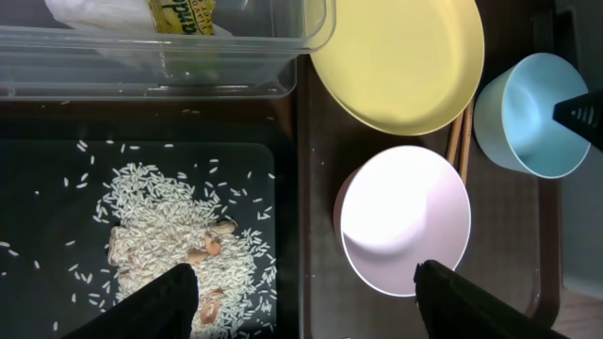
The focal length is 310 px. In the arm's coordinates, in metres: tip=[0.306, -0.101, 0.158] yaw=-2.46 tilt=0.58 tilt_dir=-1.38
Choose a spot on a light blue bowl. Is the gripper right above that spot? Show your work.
Light blue bowl: pixel (526, 142)
Spot straight below the gripper: (242, 219)
Error right in the image ≈ 0.299 m
Error up in the image ≈ 0.078 m
Image right, in the arm's axes = (cos(yaw), sin(yaw)) = (cos(-2.46), sin(-2.46)) = (-0.777, -0.630)
Image up, in the arm's axes = (-sin(yaw), cos(yaw)) = (0.630, -0.777)
Move = error right · image right + error up · image up = 0.299 · (-0.777, -0.630) + 0.078 · (0.630, -0.777) = (-0.183, -0.249) m
New position = tip + move = (0.306, -0.101) + (-0.183, -0.249) = (0.123, -0.350) m
Distance to move = √((-0.183)² + (-0.249)²) = 0.309 m
Lined up (within 0.02 m)? 0.309 ≥ 0.02, so no
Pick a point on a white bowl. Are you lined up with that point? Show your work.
White bowl: pixel (405, 220)
Spot straight below the gripper: (242, 219)
Error right in the image ≈ 0.152 m
Error up in the image ≈ -0.003 m
Image right, in the arm's axes = (cos(yaw), sin(yaw)) = (cos(-2.46), sin(-2.46)) = (-0.777, -0.630)
Image up, in the arm's axes = (-sin(yaw), cos(yaw)) = (0.630, -0.777)
Move = error right · image right + error up · image up = 0.152 · (-0.777, -0.630) + (-0.003) · (0.630, -0.777) = (-0.120, -0.093) m
New position = tip + move = (0.306, -0.101) + (-0.120, -0.093) = (0.186, -0.194) m
Distance to move = √((-0.120)² + (-0.093)²) = 0.152 m
Lined up (within 0.02 m)? 0.152 ≥ 0.02, so no
